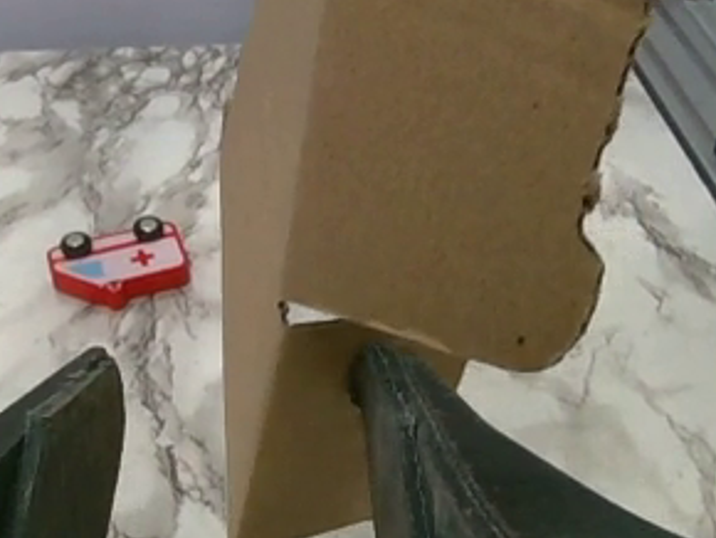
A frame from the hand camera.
does the spot at pixel (x=349, y=97) sit closer to the lens than the spot at pixel (x=181, y=415) does
Return a boolean.
true
Along the viewing direction, how far away is the spot at pixel (x=30, y=169) (inches)? Leave out the unit.
23.1
What's the z-distance of the spot at pixel (x=465, y=99) from the camera (inches)? Leave out the unit.
5.0
